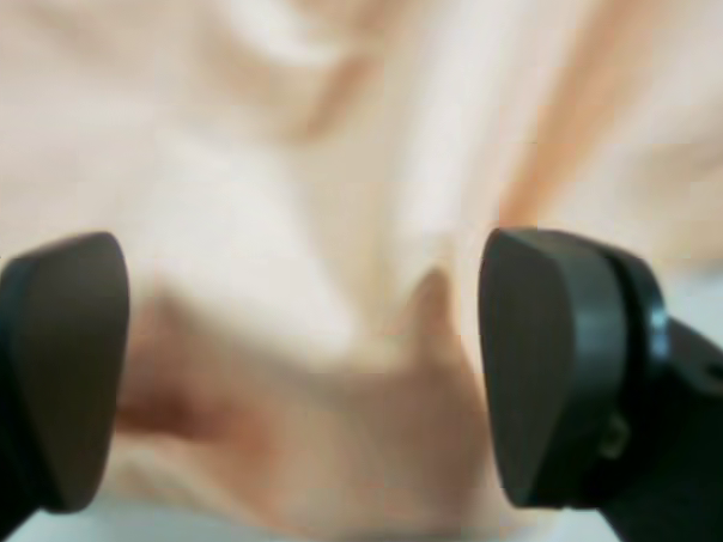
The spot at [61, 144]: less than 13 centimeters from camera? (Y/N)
N
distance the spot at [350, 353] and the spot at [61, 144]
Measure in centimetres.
12.1
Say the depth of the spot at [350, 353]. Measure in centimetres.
21.7
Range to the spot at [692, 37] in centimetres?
20.4
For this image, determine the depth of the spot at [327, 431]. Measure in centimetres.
22.9
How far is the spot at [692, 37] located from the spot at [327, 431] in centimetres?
16.9
